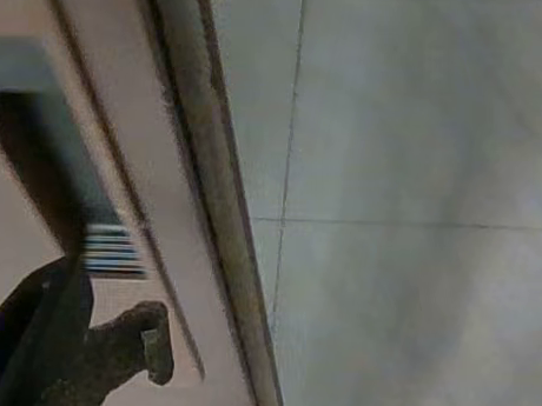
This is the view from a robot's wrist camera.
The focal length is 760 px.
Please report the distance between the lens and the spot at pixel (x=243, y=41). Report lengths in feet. ~5.5 feet
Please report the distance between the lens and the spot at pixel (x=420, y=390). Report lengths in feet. ~4.2 feet
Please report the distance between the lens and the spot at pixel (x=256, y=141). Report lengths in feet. ~5.1 feet
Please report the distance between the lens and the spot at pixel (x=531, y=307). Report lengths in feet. ~4.3 feet
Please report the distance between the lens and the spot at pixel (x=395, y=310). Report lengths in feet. ~4.4 feet
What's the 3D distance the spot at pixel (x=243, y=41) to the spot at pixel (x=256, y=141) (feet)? ~0.9 feet
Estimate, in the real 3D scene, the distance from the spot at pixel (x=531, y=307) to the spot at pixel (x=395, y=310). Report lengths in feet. ~0.8 feet
